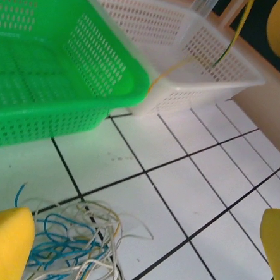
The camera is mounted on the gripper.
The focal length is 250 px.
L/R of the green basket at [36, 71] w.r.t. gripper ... Left.
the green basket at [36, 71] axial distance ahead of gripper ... 28.9 centimeters.
